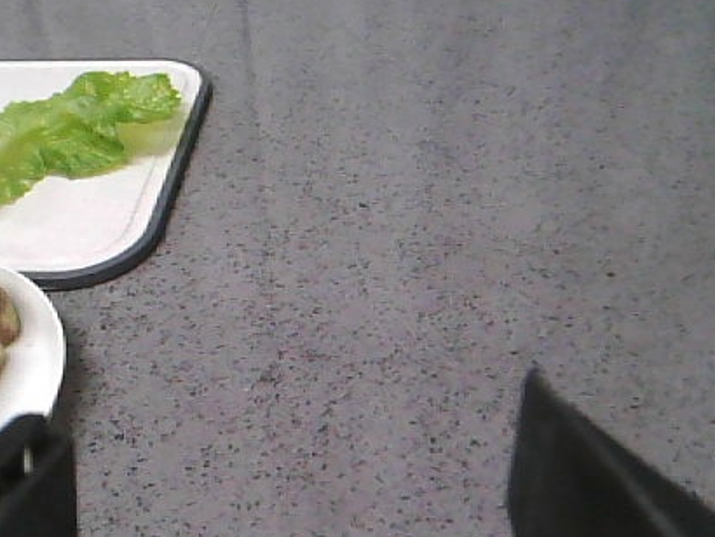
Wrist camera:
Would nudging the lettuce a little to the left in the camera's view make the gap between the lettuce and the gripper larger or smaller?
larger

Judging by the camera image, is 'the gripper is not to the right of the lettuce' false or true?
false

